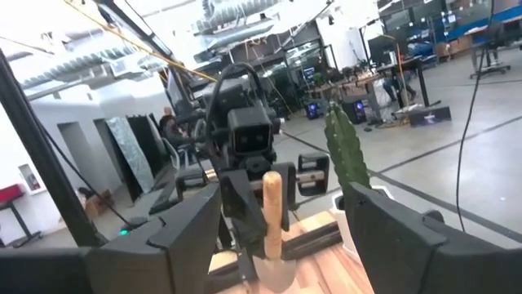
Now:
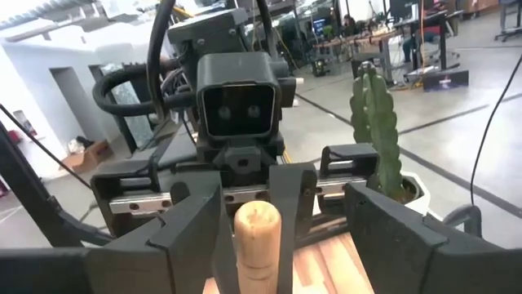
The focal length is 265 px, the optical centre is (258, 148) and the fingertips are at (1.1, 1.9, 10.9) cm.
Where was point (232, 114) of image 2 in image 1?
[248, 140]
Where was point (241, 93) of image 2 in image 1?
[252, 129]
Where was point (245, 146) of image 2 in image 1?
[256, 156]
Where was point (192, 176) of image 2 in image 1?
[231, 173]
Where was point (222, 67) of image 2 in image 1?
[242, 115]
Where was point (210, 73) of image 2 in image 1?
[236, 119]
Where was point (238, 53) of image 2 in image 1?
[249, 107]
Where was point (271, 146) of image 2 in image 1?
[269, 157]
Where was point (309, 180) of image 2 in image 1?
[292, 172]
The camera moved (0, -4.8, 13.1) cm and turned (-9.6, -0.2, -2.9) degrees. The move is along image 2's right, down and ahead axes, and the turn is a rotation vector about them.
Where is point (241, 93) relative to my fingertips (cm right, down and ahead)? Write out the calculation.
Same point in image 1: (252, 129)
Lens distortion: too large to triangulate
Estimated depth ≈ 15.7 cm
Right of the camera = (x − centre x) × depth / focal length = (241 − 258) × 15.7 / 265 = -1.0 cm
Down from the camera = (y − centre y) × depth / focal length = (93 − 148) × 15.7 / 265 = -3.3 cm
Offset = (right, down, depth) − fingertips = (-1.0, -3.3, 15.7) − (1.1, 1.9, 10.9) = (-2.1, -5.2, 4.8) cm
If I closed now, would that point be between the fingertips? no
